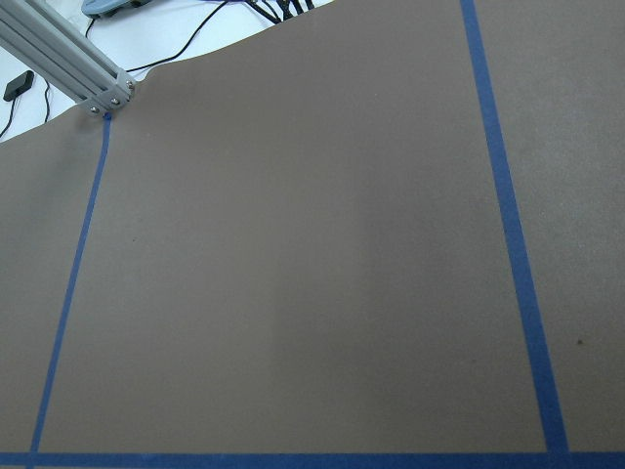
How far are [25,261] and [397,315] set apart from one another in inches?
16.70

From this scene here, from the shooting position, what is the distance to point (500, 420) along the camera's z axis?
0.24 meters

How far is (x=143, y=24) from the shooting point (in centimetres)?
80.5

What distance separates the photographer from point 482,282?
0.27 metres

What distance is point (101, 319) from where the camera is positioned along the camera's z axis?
405 millimetres

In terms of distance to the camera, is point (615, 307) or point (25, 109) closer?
point (615, 307)

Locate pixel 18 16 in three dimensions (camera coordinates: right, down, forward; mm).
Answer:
(-277, -204, 421)

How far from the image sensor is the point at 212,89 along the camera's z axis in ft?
1.54

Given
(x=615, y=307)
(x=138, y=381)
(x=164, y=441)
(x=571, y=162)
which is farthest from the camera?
(x=138, y=381)

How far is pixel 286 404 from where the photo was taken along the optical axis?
296 mm

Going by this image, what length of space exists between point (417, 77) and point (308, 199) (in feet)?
0.43

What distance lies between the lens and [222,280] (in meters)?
0.36

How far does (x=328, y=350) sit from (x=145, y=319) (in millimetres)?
173

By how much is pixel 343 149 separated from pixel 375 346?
0.16m

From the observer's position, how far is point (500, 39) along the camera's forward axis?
33.7 cm

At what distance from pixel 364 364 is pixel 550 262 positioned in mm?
126

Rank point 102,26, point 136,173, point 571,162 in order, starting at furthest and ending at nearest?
point 102,26
point 136,173
point 571,162

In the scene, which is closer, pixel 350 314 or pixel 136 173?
pixel 350 314

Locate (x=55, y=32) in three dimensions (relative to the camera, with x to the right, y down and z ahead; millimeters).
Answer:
(-254, -198, 443)

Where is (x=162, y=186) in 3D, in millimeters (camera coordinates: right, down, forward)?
(-147, -46, 442)

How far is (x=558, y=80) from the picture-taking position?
0.996 feet

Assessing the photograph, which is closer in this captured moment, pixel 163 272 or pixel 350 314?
pixel 350 314

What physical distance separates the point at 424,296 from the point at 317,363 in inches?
3.25
